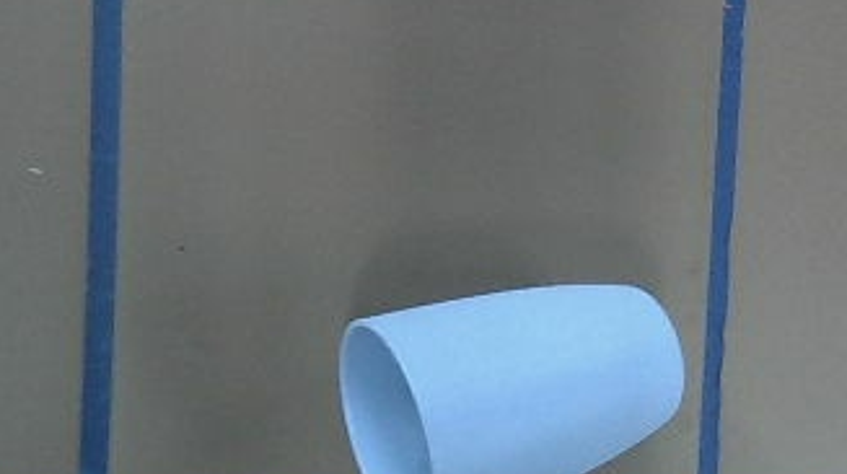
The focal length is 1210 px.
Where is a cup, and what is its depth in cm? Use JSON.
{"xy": [480, 402], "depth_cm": 38.2}
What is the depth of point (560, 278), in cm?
46.9
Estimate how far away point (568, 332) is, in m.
0.41
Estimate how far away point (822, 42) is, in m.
0.50
